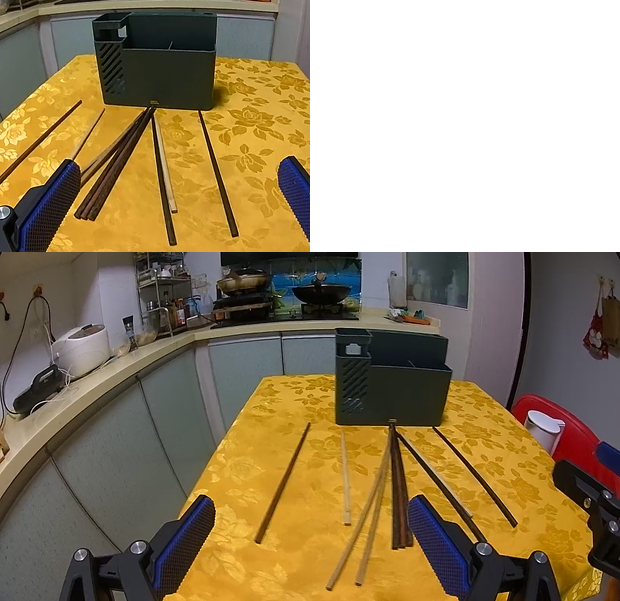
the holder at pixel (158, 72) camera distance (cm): 40.9
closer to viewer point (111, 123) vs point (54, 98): point (111, 123)
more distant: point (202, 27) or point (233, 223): point (202, 27)
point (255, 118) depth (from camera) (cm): 40.9
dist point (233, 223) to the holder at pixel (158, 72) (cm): 27.1
